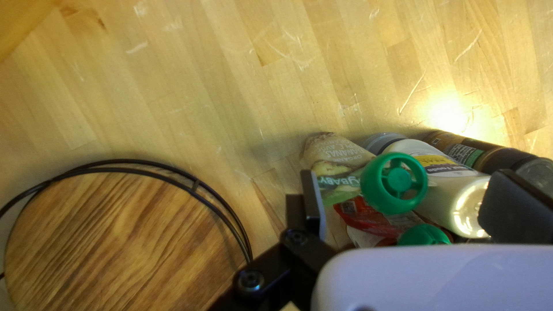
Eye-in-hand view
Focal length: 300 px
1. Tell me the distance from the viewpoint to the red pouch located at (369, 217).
22.8 cm
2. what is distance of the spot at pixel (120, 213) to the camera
27.6 cm
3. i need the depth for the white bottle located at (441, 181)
19.1 cm
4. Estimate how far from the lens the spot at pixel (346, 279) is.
7.4 cm
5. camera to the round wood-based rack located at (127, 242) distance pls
28.4 cm
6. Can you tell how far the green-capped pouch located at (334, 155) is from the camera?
24.0 cm
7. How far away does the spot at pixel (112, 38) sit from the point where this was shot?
26.5 cm
